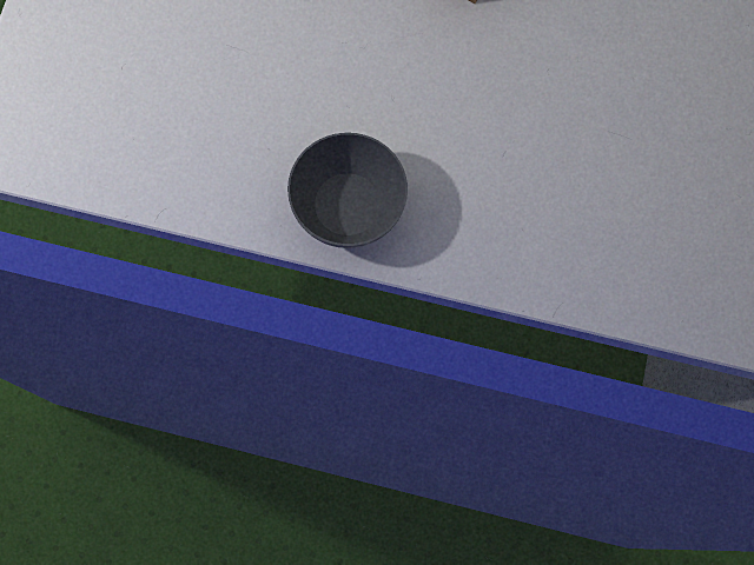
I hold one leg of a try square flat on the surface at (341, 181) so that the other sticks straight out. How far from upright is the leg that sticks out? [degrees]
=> 0
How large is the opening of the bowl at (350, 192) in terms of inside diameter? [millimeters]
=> 107
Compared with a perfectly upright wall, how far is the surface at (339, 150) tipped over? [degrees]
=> 26
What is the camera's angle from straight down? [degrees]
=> 15
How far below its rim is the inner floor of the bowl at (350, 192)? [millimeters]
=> 45
